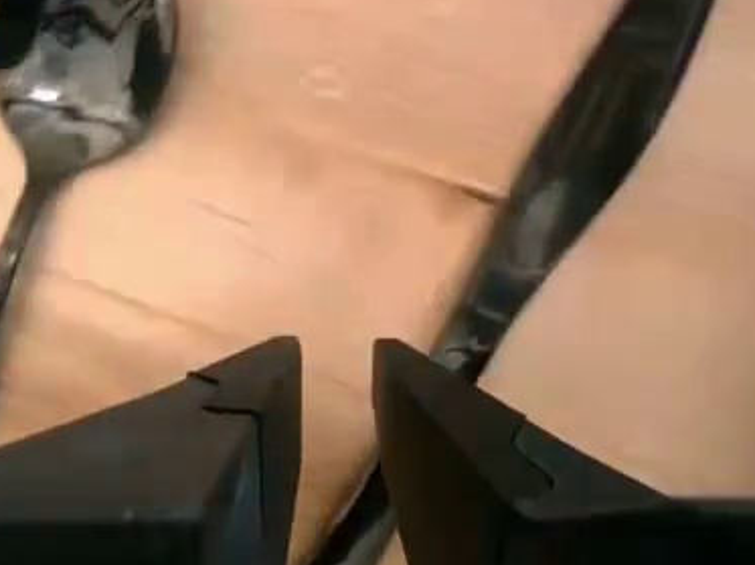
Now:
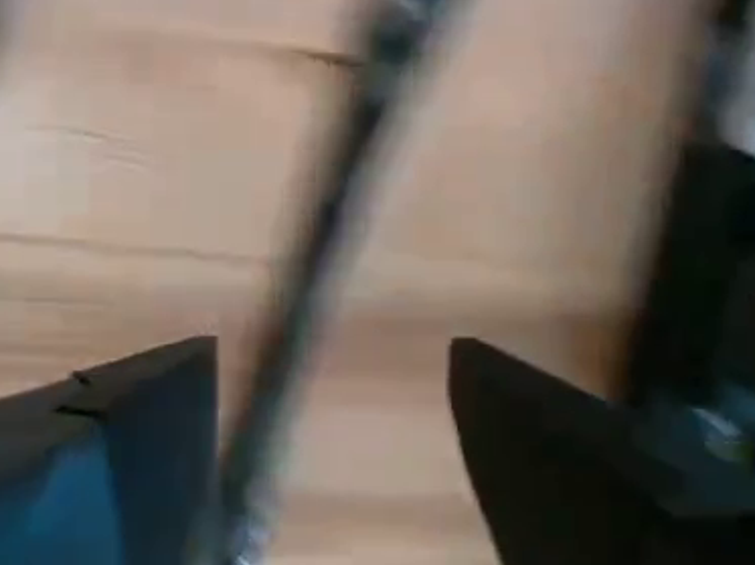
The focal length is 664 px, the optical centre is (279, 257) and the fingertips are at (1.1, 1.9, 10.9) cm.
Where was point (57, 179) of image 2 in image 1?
[190, 255]
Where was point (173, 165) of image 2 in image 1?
[306, 268]
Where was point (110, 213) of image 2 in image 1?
[231, 302]
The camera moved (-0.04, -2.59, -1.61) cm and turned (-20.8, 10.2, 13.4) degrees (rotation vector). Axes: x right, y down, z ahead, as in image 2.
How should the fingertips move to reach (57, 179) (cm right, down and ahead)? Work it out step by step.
Match in image 1: (190, 255)
Lens distortion: small
Corrected for the turn = (190, 255) rotated by (20.8, -10.2, -13.4) degrees = (27, 38)
Parallax in y = 38 - 179 = -141 px
Pixels from centre = 38 - 257 = -219 px
Depth = (focal length × move down - pixels from centre × move ahead) / parallax = (664 × (-2.59) - (-219) × (-1.61)) / (-141) = (-1719.76 - 352.59) / (-141) = -2072.35 / (-141) = 14.7 cm
Right of the camera = (x - centre x) × depth / focal length = (57 - 279) × 14.7 / 664 = -4.9 cm
Down from the camera = (y - centre y) × depth / focal length = (179 - 257) × 14.7 / 664 = -1.7 cm
From the fingertips = (right, down, depth) - fingertips = (-4.9, -1.7, 14.7) - (1.1, 1.9, 10.9) = (-6.0, -3.6, 3.8) cm
Would the fingertips close on that exact spot? no
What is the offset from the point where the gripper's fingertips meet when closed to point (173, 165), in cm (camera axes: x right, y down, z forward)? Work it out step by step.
Match in image 1: (306, 268)
Lens distortion: small
Corrected for the turn = (306, 268) rotated by (20.8, -10.2, -13.4) degrees = (157, 25)
Parallax in y = 25 - 165 = -140 px
Pixels from centre = 25 - 257 = -232 px
Depth = (focal length × move down - pixels from centre × move ahead) / parallax = (664 × (-2.59) - (-232) × (-1.61)) / (-140) = (-1719.76 - 373.52) / (-140) = -2093.28 / (-140) = 15.0 cm
Right of the camera = (x - centre x) × depth / focal length = (173 - 279) × 15.0 / 664 = -2.4 cm
Down from the camera = (y - centre y) × depth / focal length = (165 - 257) × 15.0 / 664 = -2.1 cm
From the fingertips = (right, down, depth) - fingertips = (-2.4, -2.1, 15.0) - (1.1, 1.9, 10.9) = (-3.5, -4.0, 4.1) cm
Would the fingertips close on that exact spot? no
